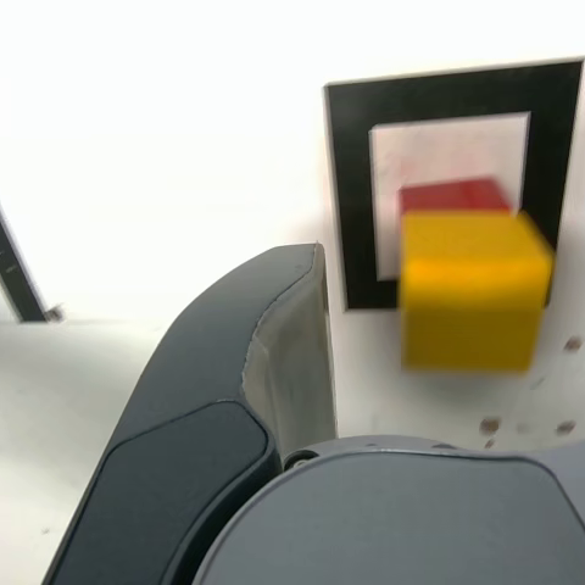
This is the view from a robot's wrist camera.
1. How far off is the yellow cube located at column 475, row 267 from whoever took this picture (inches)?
5.3
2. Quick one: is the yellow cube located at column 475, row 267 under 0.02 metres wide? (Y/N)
N
